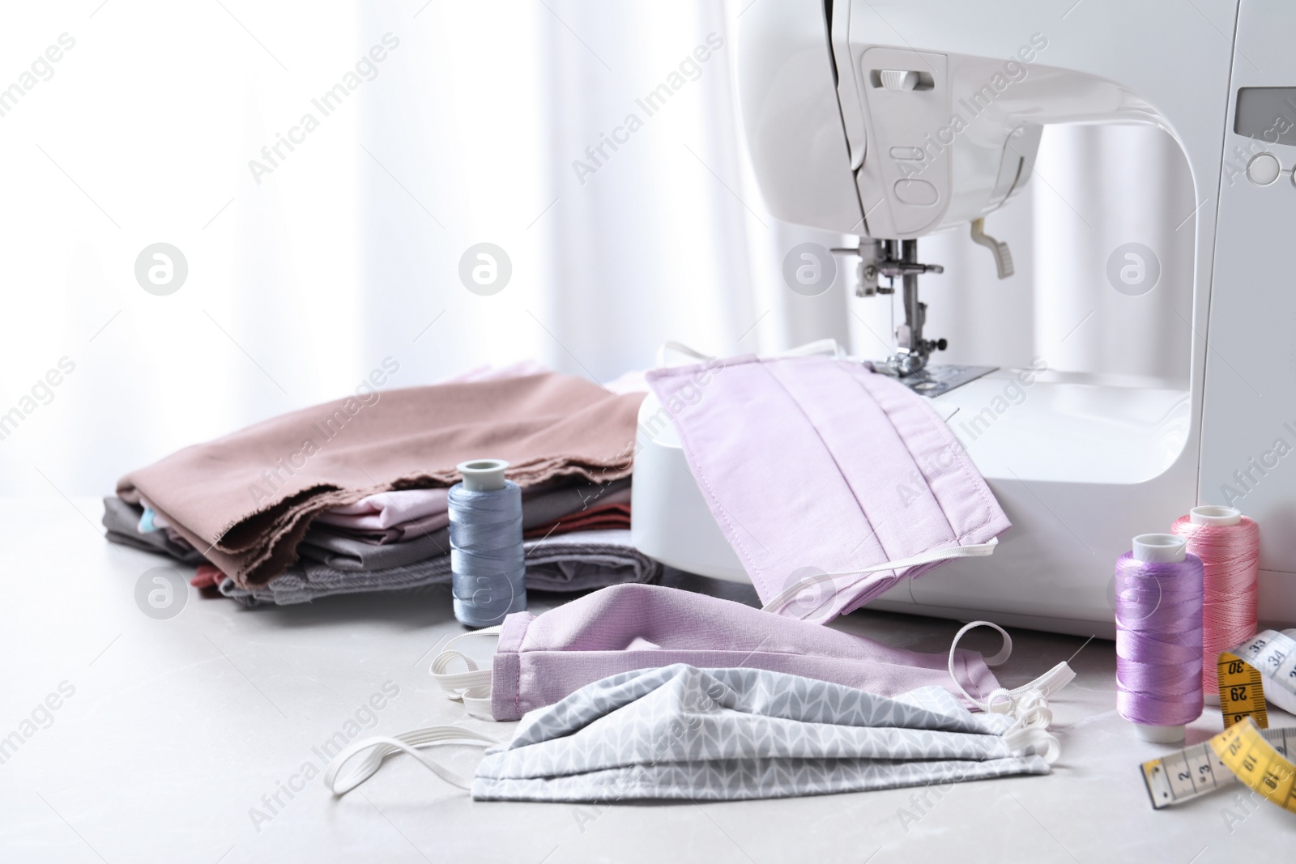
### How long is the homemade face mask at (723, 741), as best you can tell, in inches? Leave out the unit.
9.1

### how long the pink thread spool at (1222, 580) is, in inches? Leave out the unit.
2.7

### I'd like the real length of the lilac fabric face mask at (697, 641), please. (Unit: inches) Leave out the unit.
8.8

